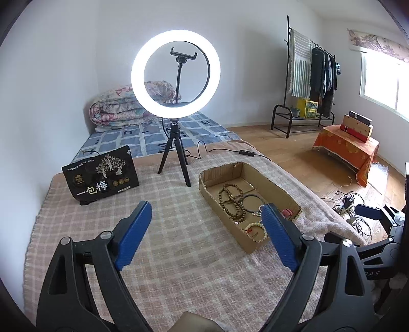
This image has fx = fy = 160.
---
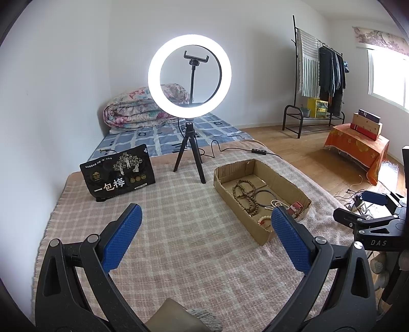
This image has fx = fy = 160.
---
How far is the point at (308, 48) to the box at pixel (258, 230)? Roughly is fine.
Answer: 91 in
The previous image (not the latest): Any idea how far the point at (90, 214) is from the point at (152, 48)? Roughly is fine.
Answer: 19 in
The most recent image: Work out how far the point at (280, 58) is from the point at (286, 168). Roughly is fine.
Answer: 80 in
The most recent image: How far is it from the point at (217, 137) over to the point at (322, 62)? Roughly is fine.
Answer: 82 in
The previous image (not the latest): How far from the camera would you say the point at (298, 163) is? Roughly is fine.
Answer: 50 in
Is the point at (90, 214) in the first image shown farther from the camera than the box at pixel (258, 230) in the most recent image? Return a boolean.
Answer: true
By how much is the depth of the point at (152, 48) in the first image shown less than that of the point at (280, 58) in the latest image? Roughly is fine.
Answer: 56 in
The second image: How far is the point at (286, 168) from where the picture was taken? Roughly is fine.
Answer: 22 in
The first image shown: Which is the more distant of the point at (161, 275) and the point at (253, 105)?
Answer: the point at (253, 105)
